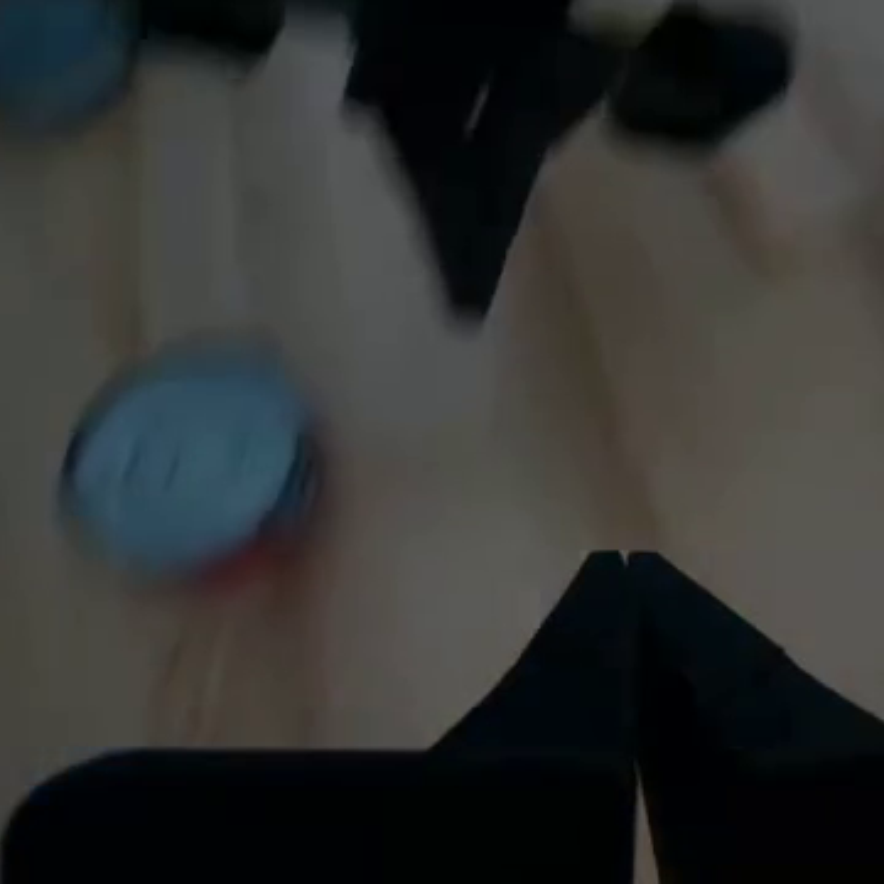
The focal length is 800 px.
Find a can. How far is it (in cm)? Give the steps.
Pixel: (187, 475)
Endpoints: (86, 531), (300, 403)
Apparent size = sqrt((300 - 86)**2 + (531 - 403)**2) = 249 px
True size ~ 8.3 cm
Depth = focal length * true size / apparent size = 800 * 8.3 / 249 = 26.7 cm
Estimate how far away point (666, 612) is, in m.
0.083
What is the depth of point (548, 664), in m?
0.071
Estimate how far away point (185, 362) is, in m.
0.298
